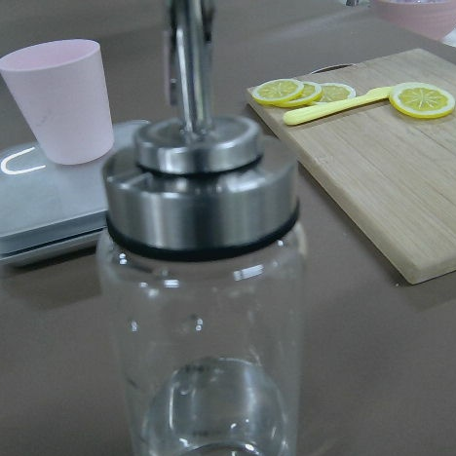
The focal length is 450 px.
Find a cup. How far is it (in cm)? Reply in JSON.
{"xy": [56, 82], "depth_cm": 32.2}
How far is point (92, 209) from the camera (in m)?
0.329
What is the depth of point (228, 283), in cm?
14.6
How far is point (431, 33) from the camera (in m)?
0.862
